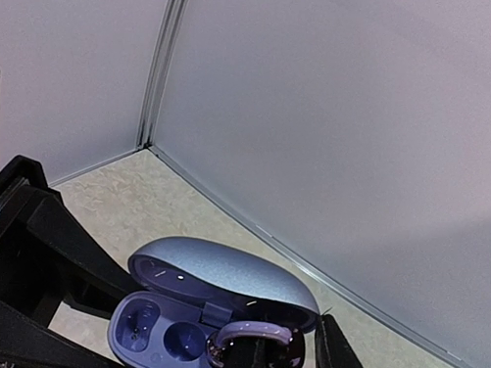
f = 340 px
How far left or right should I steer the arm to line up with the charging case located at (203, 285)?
Left by 2.5 cm.
